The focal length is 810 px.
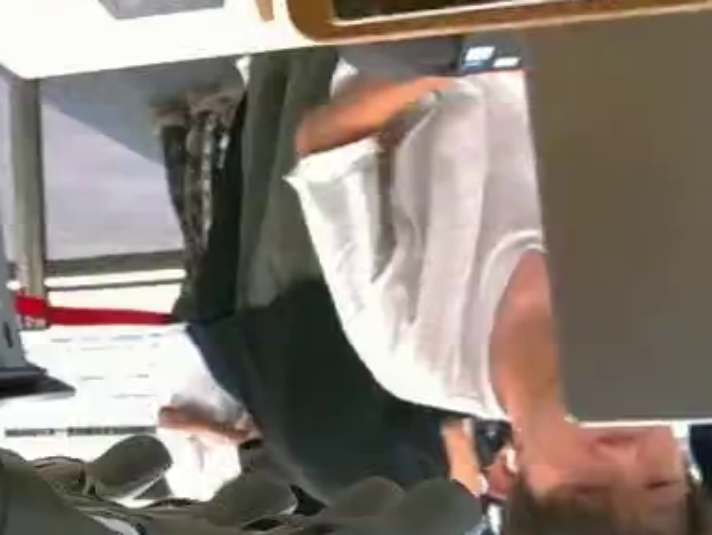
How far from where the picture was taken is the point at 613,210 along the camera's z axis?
323mm

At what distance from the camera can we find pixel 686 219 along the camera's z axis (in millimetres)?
320

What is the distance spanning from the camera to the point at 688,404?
0.304 m

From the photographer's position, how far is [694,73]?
13.12 inches

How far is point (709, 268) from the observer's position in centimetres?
31.5

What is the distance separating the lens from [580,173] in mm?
328

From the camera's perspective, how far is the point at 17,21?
0.464 m

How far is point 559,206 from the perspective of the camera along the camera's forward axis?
0.326 metres

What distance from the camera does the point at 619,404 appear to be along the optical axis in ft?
1.004
